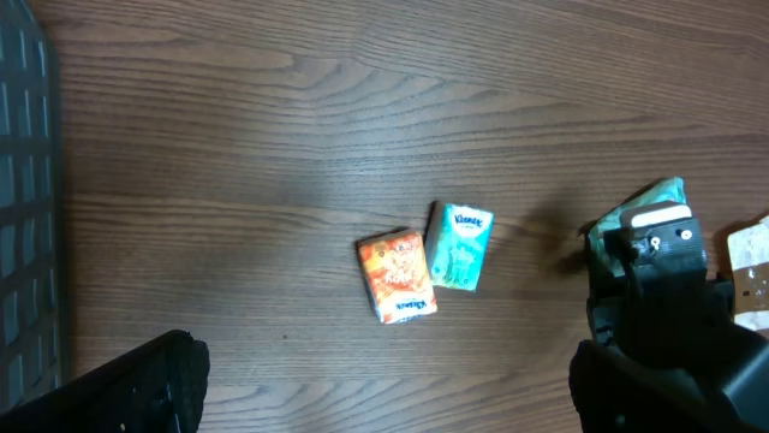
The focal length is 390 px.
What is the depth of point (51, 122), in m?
0.261
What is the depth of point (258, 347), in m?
0.338
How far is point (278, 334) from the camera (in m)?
0.341
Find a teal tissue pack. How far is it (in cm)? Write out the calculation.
Pixel: (460, 224)
Edges: (445, 287), (466, 205)
Apparent size = sqrt((466 - 445)**2 + (287 - 205)**2) = 85 px
Real size ~ 7.4 cm
Distance from the camera = focal length * real size / apparent size = 390 * 7.4 / 85 = 34.0 cm
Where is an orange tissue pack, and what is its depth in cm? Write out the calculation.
Pixel: (393, 262)
Edges: (387, 234), (408, 318)
Apparent size = sqrt((408 - 387)**2 + (318 - 234)**2) = 87 px
Real size ~ 7.6 cm
Distance from the camera = focal length * real size / apparent size = 390 * 7.6 / 87 = 34.1 cm
